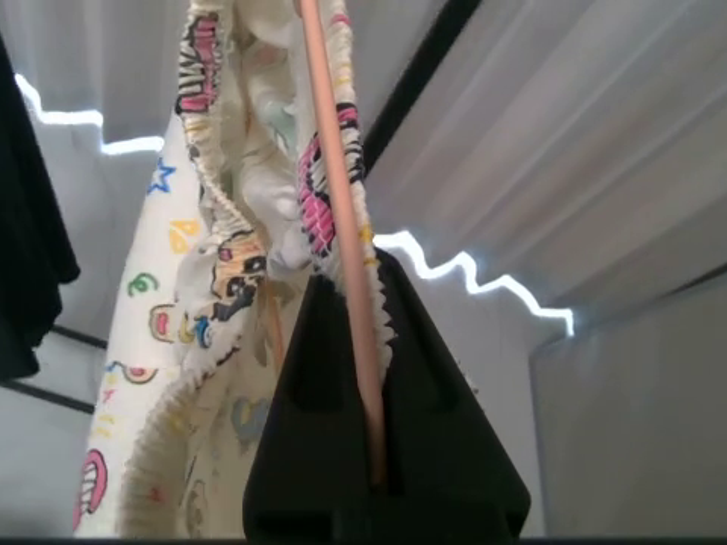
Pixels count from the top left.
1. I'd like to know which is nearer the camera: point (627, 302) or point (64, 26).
Point (64, 26)
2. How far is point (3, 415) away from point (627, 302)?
About 1445 mm
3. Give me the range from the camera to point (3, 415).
About 889 mm
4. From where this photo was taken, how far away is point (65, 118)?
About 1125 mm
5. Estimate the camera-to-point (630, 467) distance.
About 1177 mm
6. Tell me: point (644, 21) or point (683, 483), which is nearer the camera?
Point (644, 21)
